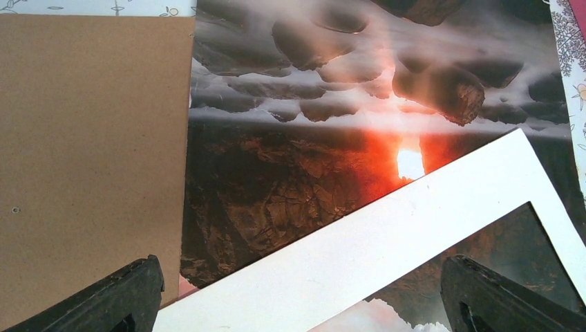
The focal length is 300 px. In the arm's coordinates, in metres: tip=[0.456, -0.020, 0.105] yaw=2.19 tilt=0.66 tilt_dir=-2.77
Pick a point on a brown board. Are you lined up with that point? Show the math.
Brown board: at (94, 70)
Going straight down, the gripper lands at: (273, 251)
Error right in the image ≈ -0.112 m
Error up in the image ≈ 0.110 m
Image right, in the arm's axes = (cos(yaw), sin(yaw)) = (cos(2.19), sin(2.19)) = (-0.580, 0.814)
Image up, in the arm's axes = (-sin(yaw), cos(yaw)) = (-0.814, -0.580)
Move = error right × image right + error up × image up = -0.112 × (-0.580, 0.814) + 0.110 × (-0.814, -0.580) = (-0.025, -0.155) m
New position = tip + move = (0.456, -0.020) + (-0.025, -0.155) = (0.431, -0.175) m
Distance to move = √((-0.025)² + (-0.155)²) = 0.157 m
Lined up (within 0.02 m)? 0.157 ≥ 0.02, so no
